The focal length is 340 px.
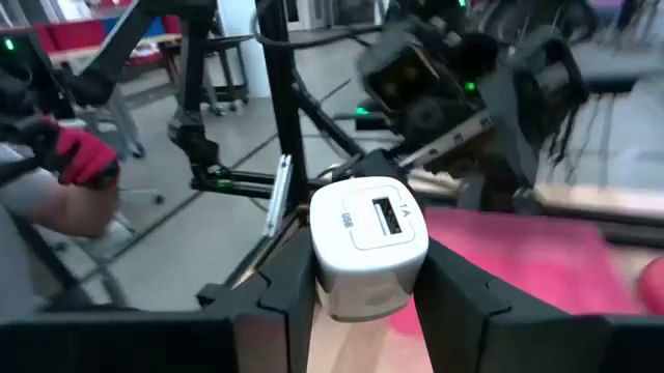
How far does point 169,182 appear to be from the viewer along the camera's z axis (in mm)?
2686

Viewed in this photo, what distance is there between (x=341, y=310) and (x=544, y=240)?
1.614ft

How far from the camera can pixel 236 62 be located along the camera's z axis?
3.868 m

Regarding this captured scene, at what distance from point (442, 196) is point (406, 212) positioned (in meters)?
0.566

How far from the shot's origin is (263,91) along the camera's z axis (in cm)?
406.7

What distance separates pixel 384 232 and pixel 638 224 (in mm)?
637

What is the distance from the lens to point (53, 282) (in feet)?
3.272

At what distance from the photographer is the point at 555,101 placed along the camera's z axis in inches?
8.60

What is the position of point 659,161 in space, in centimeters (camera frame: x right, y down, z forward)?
(232.0, -19.4, 235.6)

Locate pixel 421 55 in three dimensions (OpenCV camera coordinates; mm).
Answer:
(62, -92, 230)

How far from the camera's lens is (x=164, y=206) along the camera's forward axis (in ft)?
7.790

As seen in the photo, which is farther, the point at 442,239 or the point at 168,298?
the point at 168,298

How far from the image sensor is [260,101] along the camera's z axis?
178.60 inches

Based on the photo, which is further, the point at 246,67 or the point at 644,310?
the point at 246,67

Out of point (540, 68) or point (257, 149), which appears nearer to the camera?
point (540, 68)

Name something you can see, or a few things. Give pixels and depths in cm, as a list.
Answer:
- small white charger (368, 244): 8.5 cm

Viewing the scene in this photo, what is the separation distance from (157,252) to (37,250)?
1058 millimetres

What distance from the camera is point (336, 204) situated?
93 mm
